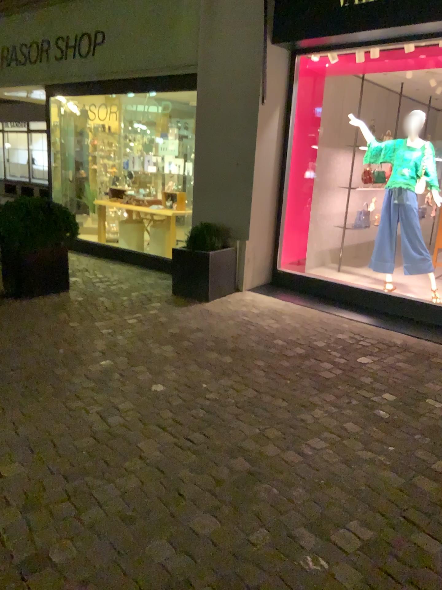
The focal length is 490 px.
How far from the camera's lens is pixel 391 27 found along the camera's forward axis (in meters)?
4.13

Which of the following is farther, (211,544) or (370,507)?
(370,507)

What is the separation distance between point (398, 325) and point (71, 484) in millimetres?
3392

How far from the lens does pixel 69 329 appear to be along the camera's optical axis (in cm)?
405

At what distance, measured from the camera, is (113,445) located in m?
2.48

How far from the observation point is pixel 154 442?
2520 millimetres

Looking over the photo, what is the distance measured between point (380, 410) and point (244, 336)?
1424mm

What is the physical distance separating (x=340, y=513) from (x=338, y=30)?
13.2ft

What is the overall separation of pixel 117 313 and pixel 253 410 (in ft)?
6.65

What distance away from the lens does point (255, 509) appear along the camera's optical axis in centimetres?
205

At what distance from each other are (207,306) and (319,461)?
2663 millimetres

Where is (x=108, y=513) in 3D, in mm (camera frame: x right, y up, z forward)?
(-454, -913, 1993)

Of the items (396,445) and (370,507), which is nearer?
(370,507)

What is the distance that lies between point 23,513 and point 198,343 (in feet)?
6.76

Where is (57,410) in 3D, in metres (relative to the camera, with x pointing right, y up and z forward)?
(-0.92, -0.69, 2.79)

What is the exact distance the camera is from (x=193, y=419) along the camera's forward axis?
2.76m

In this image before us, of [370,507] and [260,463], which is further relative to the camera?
[260,463]

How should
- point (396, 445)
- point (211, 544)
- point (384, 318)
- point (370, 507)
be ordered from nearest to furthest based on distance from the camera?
1. point (211, 544)
2. point (370, 507)
3. point (396, 445)
4. point (384, 318)

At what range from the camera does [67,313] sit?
14.6ft

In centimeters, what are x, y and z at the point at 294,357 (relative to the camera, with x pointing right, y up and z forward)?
(56, -52, 370)

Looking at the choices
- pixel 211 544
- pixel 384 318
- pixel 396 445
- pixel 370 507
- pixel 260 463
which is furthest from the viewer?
pixel 384 318

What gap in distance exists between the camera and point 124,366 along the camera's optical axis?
340cm

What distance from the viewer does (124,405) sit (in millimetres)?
2875
